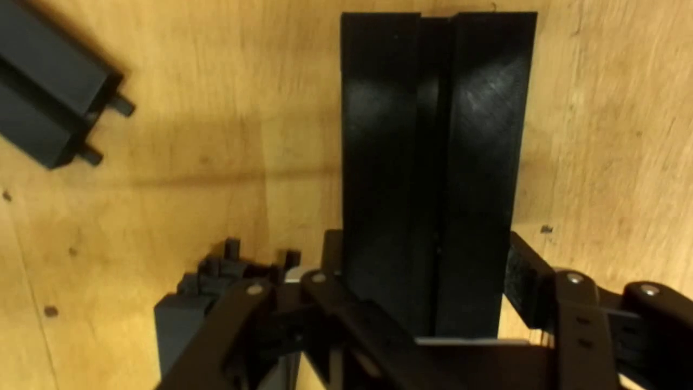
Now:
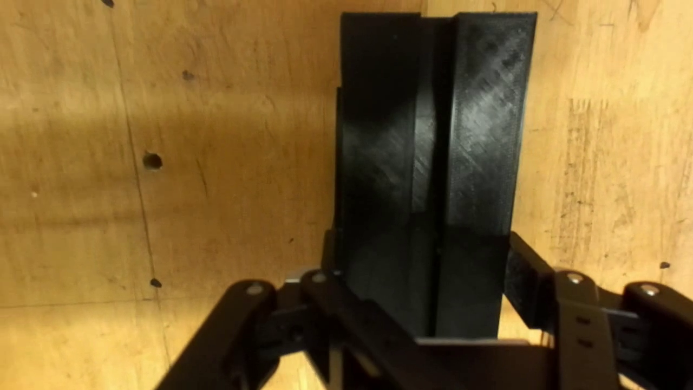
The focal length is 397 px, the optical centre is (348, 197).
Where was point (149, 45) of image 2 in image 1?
[39, 229]
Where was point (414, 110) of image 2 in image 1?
moved
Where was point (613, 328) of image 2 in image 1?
on the gripper
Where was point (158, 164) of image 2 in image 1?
[55, 316]
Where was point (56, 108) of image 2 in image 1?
out of view
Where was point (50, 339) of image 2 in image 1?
out of view
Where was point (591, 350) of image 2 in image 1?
on the gripper
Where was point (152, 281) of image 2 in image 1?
out of view
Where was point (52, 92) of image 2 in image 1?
out of view
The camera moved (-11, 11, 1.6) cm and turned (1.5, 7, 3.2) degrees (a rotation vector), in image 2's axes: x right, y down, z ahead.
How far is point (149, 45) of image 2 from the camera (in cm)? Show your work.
Same point in image 1: (39, 229)
Lens distortion: small
Without the rotation = (39, 229) rotated by (-1.5, -7, -3.2) degrees = (-46, 264)
Disparity in y = 264 - 45 = 219 px
Pixels from centre = 264 - 197 = 67 px
Depth = (focal length * move down - pixels from centre * move ahead) / disparity = (397 * 11 - 67 * 1.6) / 219 = (4367 - 107.2) / 219 = 4259.8 / 219 = 19.5 cm
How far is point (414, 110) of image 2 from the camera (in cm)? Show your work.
Same point in image 1: it moved, so can't triangulate
Depth ≈ 13.4 cm
